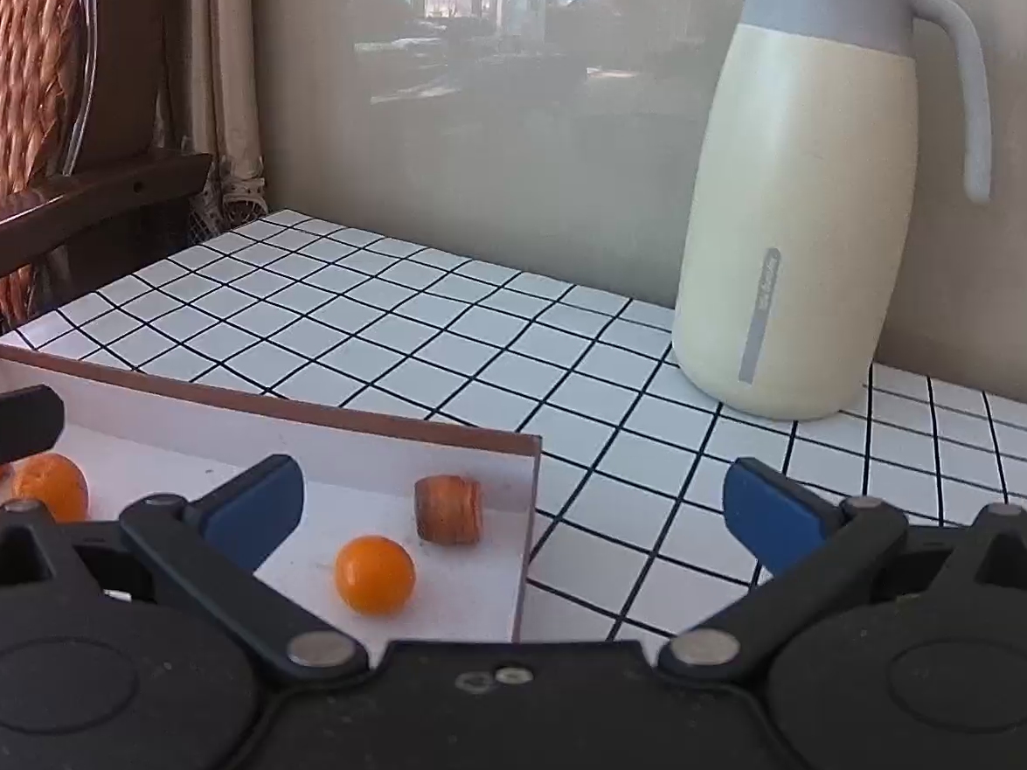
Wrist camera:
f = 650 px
To grab the cream thermos jug from the side while staying clear of the nut located at (446, 502), approach from its right or left side, camera's view?
Right.
Reading the objects left to right like words in a sentence, does the cream thermos jug come before or after the nut located at (446, 502)?
After.
